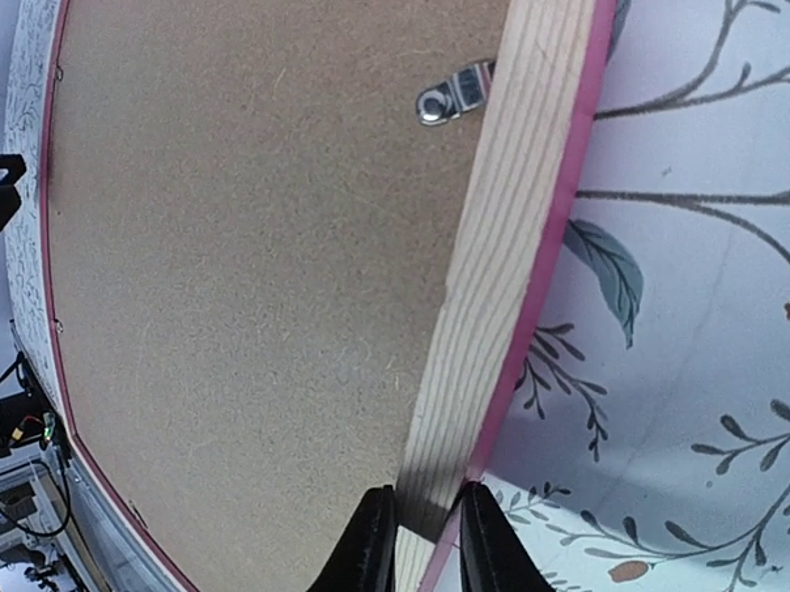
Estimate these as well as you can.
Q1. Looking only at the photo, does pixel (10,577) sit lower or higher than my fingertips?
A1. lower

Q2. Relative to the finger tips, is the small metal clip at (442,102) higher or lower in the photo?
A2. higher

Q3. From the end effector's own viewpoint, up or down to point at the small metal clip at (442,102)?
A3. up

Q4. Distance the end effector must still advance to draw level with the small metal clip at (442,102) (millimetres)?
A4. about 34mm

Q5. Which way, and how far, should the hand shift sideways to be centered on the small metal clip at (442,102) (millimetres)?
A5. right: 3mm

